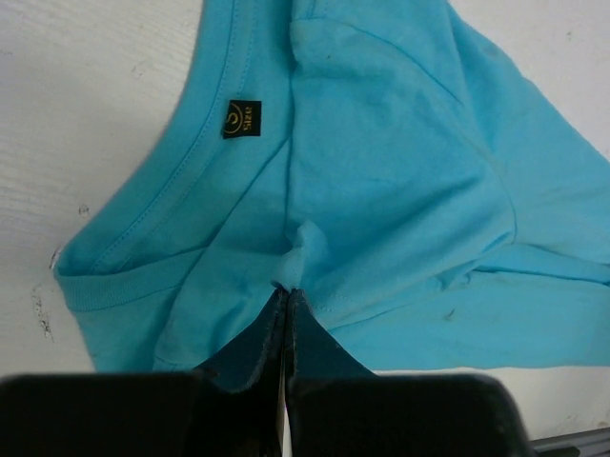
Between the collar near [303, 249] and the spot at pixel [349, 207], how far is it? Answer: Approx. 0.037 meters.
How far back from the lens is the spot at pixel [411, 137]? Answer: Approx. 0.204 meters.
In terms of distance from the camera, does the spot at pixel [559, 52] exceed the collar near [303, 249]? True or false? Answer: True.
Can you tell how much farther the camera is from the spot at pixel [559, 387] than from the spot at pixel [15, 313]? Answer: Approx. 0.311 meters.
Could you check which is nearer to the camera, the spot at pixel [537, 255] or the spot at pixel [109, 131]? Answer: The spot at pixel [109, 131].
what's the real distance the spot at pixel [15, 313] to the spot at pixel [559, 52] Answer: Approx. 0.351 meters.
